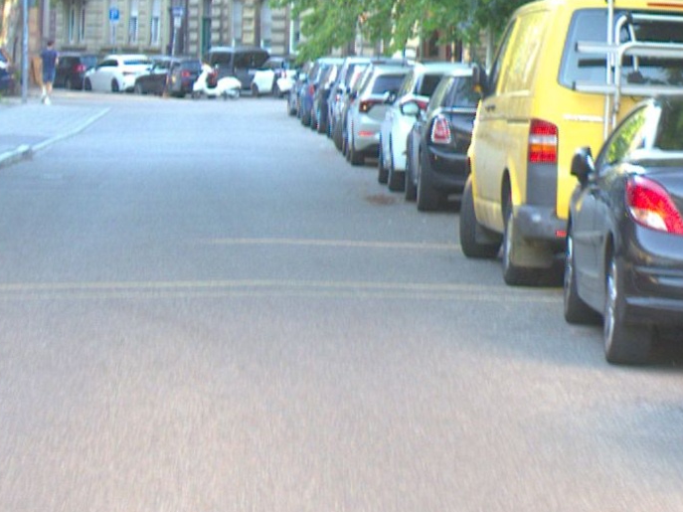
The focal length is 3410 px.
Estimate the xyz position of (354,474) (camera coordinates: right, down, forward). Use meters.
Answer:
(0.04, 0.78, 12.23)

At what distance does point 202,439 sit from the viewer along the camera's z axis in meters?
13.2

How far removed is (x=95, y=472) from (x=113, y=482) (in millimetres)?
364

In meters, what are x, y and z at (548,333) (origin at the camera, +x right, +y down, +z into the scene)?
(1.13, 0.42, 18.64)

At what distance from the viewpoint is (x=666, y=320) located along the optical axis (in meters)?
17.0

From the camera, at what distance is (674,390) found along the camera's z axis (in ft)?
52.2

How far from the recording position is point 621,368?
16919 millimetres

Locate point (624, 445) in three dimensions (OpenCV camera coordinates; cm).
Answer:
(113, 75, 1364)

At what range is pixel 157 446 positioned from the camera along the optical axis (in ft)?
42.4

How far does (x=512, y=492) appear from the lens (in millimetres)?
11933

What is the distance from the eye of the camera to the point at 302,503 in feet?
37.1

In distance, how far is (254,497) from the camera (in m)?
11.5

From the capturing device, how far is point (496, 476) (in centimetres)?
1240
